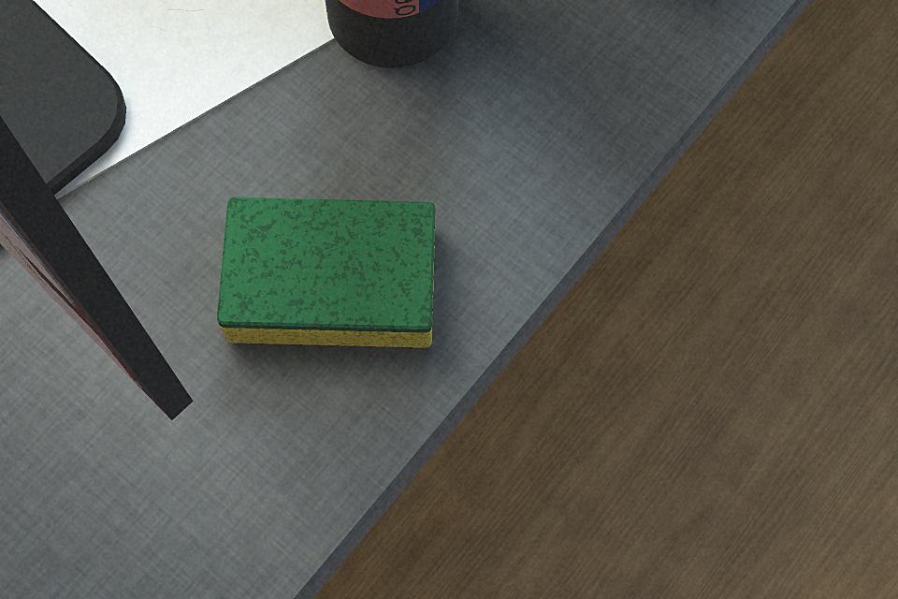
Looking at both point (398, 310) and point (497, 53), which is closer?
point (398, 310)

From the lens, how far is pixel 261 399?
0.500m

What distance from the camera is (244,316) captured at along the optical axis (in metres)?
0.484

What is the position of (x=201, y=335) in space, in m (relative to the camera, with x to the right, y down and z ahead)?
(-0.103, 0.015, 0.509)

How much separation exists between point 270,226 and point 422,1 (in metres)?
0.113

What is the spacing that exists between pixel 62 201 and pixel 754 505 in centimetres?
77.5

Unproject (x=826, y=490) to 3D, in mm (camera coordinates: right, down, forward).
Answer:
(347, 176, 1126)

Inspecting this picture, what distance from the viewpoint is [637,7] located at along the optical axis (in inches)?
22.34

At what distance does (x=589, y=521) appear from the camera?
1.113 metres

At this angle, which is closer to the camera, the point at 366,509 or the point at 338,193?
the point at 366,509

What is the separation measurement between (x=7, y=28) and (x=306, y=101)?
0.137 metres

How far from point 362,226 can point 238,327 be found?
64mm

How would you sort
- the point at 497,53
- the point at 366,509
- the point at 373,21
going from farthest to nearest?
the point at 497,53
the point at 373,21
the point at 366,509

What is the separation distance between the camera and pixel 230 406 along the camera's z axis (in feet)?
1.637

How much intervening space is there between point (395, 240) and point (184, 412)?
11.0cm

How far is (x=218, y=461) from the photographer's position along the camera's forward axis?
1.611 ft

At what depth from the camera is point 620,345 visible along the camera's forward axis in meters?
1.172

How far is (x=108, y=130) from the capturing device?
529 millimetres

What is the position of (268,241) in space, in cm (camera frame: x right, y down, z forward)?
(-7.3, -2.4, 49.6)

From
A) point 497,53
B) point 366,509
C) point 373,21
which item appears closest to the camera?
point 366,509

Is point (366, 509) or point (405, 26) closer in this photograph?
point (366, 509)

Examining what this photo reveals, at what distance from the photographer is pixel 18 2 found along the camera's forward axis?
550 millimetres

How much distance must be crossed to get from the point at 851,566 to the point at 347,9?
2.616ft
